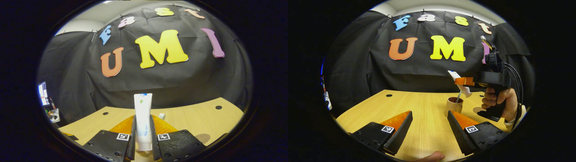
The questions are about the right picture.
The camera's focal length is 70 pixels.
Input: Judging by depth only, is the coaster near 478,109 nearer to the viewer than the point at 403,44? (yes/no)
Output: Yes
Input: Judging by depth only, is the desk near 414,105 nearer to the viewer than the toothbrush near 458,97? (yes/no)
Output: No
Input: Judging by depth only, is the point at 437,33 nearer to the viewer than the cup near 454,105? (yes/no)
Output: No
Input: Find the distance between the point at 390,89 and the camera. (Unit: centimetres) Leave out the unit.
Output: 64.7
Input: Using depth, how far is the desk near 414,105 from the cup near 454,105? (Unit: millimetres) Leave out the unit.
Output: 232
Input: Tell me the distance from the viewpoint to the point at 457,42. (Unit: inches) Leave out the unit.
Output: 23.1
